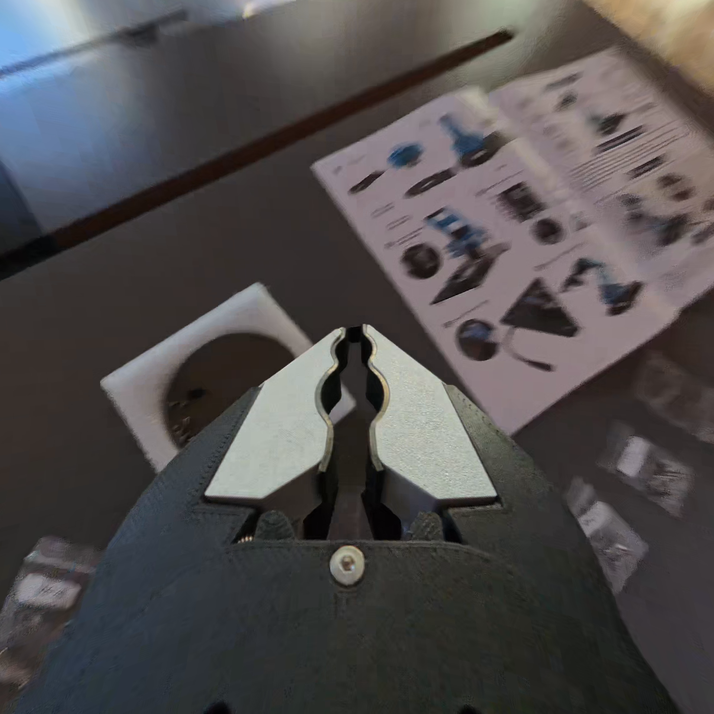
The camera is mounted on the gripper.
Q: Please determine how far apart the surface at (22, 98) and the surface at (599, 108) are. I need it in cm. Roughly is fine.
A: About 57cm, straight-line.
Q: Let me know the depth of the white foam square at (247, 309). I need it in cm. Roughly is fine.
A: I'd say 21cm.
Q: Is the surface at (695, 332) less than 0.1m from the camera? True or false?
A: False.
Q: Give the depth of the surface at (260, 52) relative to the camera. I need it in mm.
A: I'd estimate 306mm.
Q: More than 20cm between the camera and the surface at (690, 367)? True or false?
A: True.
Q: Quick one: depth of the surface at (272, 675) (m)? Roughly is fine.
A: I'd say 0.04m.
